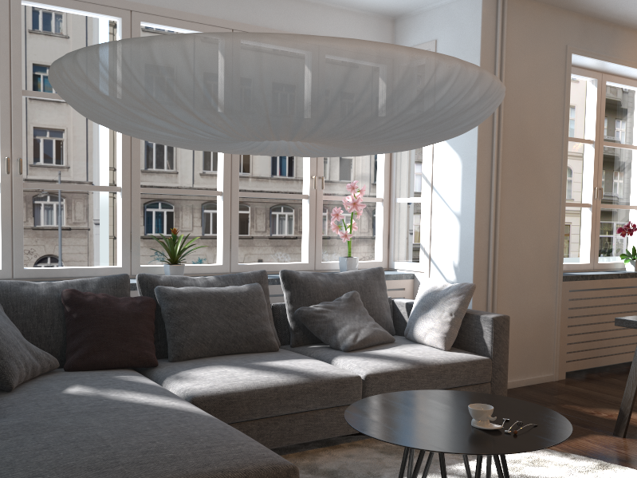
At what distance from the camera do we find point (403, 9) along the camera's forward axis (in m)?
5.35

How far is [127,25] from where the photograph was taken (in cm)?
447

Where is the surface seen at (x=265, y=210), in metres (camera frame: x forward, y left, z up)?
(54.02, 4.05, 2.17)

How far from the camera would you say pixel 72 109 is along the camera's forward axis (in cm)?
5532

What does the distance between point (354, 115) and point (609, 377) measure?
443cm

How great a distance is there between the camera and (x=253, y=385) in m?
3.36

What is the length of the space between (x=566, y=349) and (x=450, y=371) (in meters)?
1.86

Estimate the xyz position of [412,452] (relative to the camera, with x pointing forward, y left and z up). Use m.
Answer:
(2.75, -0.37, -0.85)

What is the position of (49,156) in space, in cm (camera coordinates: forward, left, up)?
(5515, 2055, 632)

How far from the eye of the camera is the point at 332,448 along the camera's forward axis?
3656 mm

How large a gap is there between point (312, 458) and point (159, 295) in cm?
122

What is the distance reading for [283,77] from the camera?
174 centimetres

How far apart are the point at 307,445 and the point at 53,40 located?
57.4m

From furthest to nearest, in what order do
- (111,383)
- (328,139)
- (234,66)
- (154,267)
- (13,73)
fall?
(154,267) > (13,73) > (111,383) > (328,139) > (234,66)

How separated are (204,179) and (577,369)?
49991 mm

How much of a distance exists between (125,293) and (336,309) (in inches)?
49.9

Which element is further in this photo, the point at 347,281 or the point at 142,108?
the point at 347,281

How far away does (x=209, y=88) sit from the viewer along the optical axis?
179cm

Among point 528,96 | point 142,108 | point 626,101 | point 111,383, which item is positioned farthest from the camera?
point 626,101

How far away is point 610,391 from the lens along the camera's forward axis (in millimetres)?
5023

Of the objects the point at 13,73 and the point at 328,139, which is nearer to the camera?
the point at 328,139

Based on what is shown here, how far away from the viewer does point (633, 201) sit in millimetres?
25759

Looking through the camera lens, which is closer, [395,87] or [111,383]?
[395,87]
